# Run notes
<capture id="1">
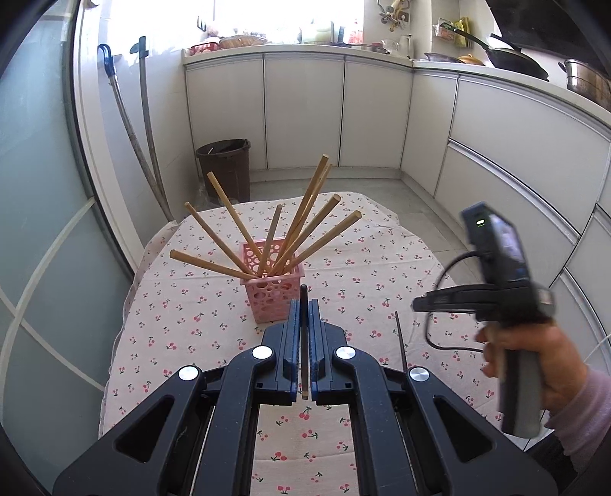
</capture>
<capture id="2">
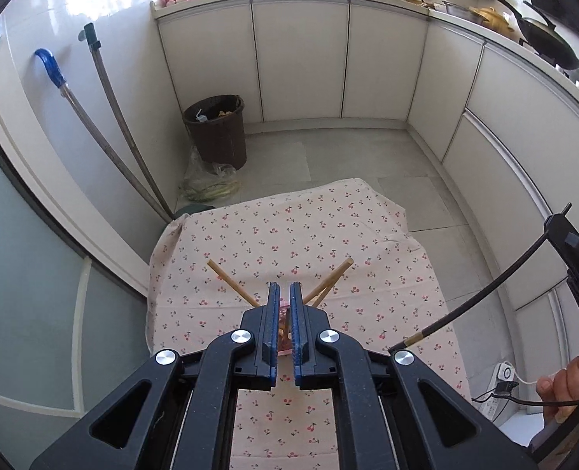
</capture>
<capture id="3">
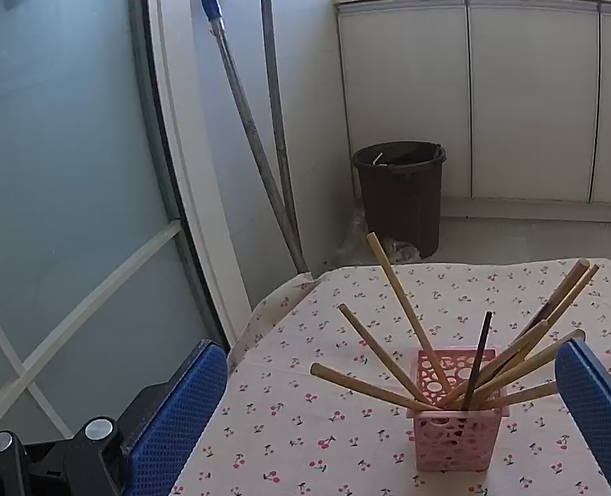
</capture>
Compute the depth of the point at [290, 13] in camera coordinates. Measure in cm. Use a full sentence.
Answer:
The point at [290, 13] appears at a camera distance of 87.1 cm.
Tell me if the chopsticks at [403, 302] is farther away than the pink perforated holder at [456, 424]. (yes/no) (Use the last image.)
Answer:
Yes
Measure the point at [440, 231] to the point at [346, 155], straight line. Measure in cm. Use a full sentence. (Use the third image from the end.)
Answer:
distance from the point at [440, 231] to the point at [346, 155] is roughly 66.6 cm
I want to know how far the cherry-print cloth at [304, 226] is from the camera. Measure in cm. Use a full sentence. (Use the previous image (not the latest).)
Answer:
The range from the camera to the cherry-print cloth at [304, 226] is 53.8 cm.
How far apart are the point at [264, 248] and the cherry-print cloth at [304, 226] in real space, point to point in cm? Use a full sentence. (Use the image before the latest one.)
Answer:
The Euclidean distance from the point at [264, 248] to the cherry-print cloth at [304, 226] measures 10.3 cm.
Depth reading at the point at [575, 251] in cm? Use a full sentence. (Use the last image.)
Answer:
In camera coordinates, the point at [575, 251] has a depth of 101.1 cm.
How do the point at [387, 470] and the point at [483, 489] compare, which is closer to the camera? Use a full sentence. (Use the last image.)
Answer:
Out of the point at [387, 470] and the point at [483, 489], closest to the camera is the point at [483, 489].
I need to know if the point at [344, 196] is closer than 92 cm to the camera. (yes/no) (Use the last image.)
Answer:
No
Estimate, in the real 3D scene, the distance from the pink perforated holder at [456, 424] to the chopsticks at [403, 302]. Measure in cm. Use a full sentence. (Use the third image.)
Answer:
As the crow flies, the pink perforated holder at [456, 424] to the chopsticks at [403, 302] is 11.3 cm.
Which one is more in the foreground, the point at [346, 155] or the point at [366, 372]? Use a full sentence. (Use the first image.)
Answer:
Looking at the point at [346, 155] and the point at [366, 372], the camera sits closer to the point at [366, 372].
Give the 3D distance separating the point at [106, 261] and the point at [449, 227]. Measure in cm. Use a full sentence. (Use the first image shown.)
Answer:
The point at [449, 227] lies at a distance from the point at [106, 261] of about 128.5 cm.
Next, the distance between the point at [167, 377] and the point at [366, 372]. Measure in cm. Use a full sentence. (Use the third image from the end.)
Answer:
Taking depth into account, the point at [167, 377] and the point at [366, 372] are 31.6 cm apart.
